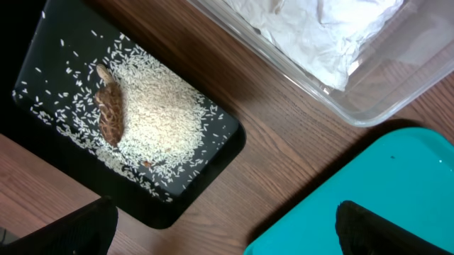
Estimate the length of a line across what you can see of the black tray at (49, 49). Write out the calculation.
Physical size ≈ 26.3 cm
Edges: (26, 55), (203, 190)
Size in the image = √((203 - 26)² + (190 - 55)²) = 223 px
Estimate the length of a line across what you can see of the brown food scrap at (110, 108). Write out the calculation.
Physical size ≈ 9.3 cm
Edges: (104, 66), (116, 146)
Size in the image = √((116 - 104)² + (146 - 66)²) = 81 px
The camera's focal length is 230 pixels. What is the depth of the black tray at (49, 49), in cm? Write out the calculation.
Depth = focal length · physical size / size in the image = 230 · 26.3 / 223 = 27.1 cm
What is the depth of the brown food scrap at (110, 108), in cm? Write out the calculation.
Depth = focal length · physical size / size in the image = 230 · 9.3 / 81 = 26.4 cm
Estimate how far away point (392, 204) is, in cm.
29.1
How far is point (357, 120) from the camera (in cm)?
15.5
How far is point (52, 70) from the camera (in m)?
0.27
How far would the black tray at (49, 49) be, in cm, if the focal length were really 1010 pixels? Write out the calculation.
Depth = focal length · physical size / size in the image = 1010 · 26.3 / 223 = 119.1 cm
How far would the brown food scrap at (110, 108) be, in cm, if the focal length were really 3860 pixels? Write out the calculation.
Depth = focal length · physical size / size in the image = 3860 · 9.3 / 81 = 443.2 cm
